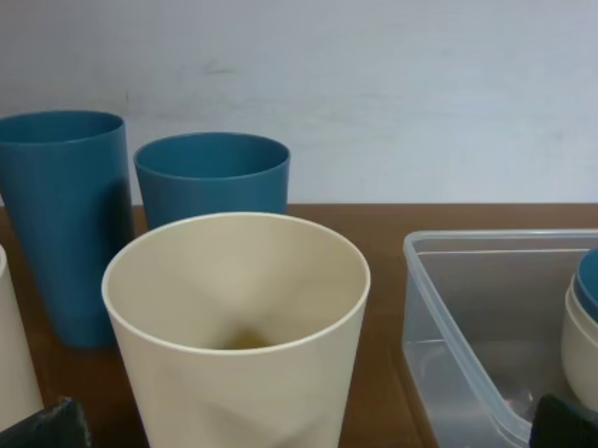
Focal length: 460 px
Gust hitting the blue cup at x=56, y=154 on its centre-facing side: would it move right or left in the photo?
left
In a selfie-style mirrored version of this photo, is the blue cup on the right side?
yes
